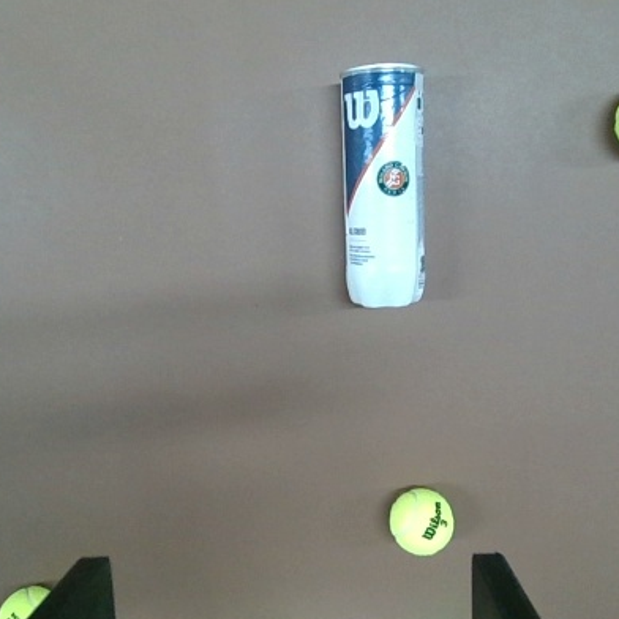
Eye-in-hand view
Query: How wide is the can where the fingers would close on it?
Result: ~70 mm
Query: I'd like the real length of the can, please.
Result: ~207 mm
